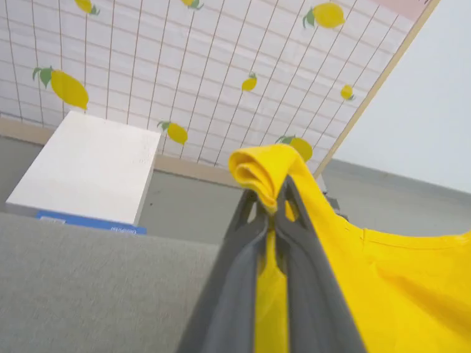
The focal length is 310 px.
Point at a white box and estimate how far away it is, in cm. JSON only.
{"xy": [87, 167], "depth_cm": 64.8}
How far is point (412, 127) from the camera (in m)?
1.09
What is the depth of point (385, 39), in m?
0.67
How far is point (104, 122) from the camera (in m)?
0.76
